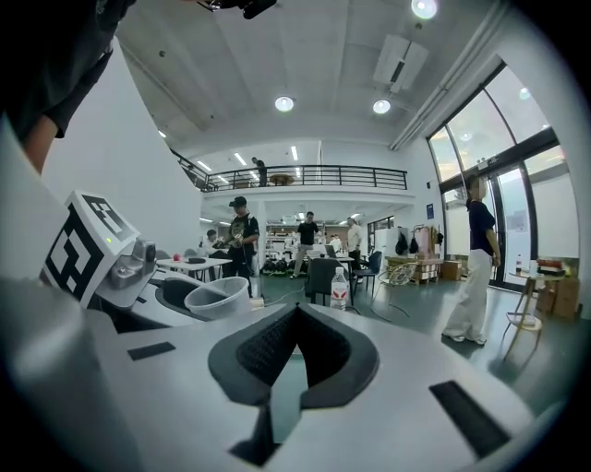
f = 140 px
- greater camera distance (the spot at pixel (367, 244), the dark chair seen at (322, 276)): spot at pixel (367, 244)
